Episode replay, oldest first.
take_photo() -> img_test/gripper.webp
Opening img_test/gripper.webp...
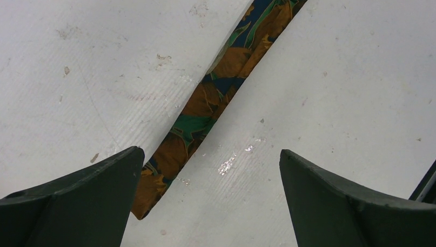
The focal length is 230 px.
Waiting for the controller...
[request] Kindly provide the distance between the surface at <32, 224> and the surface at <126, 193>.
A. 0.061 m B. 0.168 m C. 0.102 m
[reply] A
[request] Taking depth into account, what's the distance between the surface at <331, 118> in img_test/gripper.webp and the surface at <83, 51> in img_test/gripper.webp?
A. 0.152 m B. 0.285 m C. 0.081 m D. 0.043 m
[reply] B
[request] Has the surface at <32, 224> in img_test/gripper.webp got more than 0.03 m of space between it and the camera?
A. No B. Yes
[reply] B
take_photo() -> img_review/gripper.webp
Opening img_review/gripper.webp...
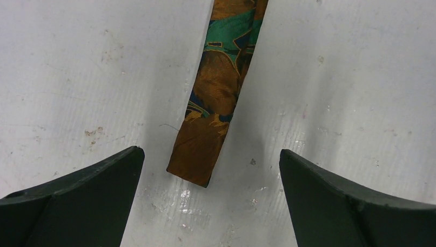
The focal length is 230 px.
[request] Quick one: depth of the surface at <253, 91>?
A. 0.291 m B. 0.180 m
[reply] B
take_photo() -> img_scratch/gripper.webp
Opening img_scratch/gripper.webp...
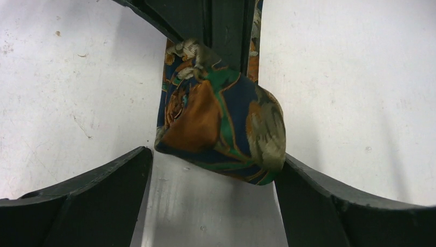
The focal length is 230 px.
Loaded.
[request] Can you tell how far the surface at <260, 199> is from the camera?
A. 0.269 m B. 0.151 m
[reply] B
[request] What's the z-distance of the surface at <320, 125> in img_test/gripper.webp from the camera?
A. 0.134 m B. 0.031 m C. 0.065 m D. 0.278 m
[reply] D
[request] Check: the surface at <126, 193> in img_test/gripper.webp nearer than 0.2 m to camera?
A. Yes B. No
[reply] A
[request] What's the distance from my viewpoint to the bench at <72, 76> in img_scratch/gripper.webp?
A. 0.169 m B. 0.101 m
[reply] A
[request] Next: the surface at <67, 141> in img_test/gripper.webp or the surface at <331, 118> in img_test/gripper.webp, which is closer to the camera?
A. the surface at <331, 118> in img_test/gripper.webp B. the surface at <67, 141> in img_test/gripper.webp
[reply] B
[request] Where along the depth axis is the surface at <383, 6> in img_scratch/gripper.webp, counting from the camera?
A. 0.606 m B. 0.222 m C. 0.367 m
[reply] B
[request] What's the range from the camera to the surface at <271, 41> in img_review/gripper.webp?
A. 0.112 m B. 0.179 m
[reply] B
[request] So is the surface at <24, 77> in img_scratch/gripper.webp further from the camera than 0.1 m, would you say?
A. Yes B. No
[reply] A
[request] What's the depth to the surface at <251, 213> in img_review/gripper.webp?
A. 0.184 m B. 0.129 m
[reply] A
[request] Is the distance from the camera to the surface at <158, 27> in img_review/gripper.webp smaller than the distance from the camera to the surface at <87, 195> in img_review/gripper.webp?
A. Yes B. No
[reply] B
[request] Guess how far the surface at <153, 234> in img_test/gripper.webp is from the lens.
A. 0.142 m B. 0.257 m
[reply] B
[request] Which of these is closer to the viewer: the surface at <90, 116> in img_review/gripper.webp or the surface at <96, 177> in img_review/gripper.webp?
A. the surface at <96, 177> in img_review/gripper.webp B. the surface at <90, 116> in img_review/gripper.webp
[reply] A
